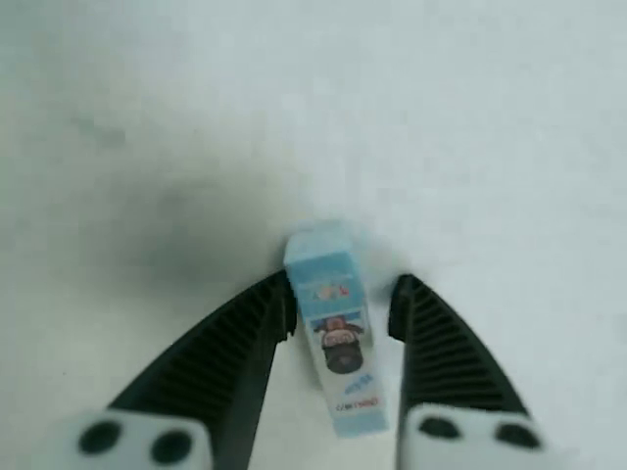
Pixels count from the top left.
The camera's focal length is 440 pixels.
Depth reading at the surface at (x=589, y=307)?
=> 4.7 inches
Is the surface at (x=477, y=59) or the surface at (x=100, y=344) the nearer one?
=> the surface at (x=477, y=59)
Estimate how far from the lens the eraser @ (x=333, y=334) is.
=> 4.2 inches
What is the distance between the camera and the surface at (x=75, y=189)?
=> 4.4 inches
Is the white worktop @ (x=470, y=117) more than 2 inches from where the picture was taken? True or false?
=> true
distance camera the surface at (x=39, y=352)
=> 5.1 inches
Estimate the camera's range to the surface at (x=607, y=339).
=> 4.9 inches
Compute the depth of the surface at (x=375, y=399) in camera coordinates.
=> 4.6 inches
